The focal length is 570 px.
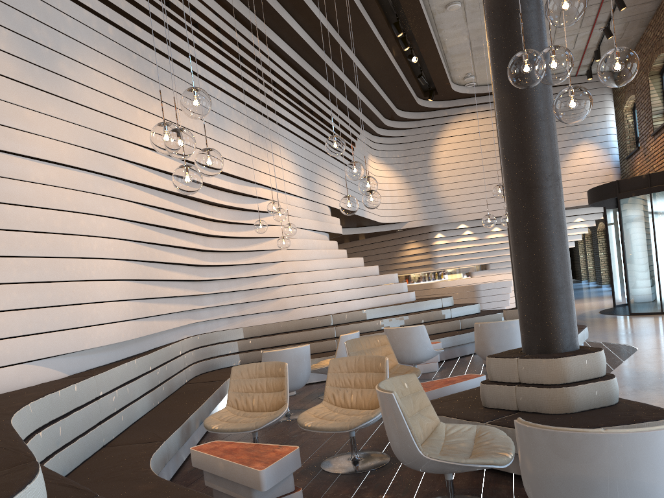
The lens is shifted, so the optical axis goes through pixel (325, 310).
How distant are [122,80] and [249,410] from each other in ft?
10.6

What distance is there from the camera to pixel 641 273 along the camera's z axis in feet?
37.6

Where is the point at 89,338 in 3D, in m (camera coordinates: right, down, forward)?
(-1.85, 0.21, 4.48)

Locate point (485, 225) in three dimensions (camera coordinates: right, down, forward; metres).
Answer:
(1.88, -1.01, 6.72)

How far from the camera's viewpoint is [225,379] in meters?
6.99

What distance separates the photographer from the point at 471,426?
341cm

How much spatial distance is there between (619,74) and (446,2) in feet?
29.6

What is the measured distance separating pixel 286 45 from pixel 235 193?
342cm

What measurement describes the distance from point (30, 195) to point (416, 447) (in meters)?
3.19

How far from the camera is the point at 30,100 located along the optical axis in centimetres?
417

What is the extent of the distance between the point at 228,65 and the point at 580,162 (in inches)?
453

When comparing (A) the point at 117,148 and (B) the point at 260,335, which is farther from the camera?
(B) the point at 260,335

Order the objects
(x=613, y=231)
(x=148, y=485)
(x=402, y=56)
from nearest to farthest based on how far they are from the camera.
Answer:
(x=148, y=485), (x=402, y=56), (x=613, y=231)

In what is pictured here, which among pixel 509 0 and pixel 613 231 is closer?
pixel 509 0

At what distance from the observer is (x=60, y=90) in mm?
4463

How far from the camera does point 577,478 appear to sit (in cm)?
195

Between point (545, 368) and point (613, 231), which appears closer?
point (545, 368)

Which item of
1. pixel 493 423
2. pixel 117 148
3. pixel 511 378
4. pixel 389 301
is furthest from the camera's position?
pixel 389 301

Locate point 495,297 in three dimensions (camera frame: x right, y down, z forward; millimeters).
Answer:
(4739, -378, 15963)

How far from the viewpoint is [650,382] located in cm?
569

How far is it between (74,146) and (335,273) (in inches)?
211

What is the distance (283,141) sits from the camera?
29.5 ft

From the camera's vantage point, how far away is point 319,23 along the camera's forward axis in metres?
9.24
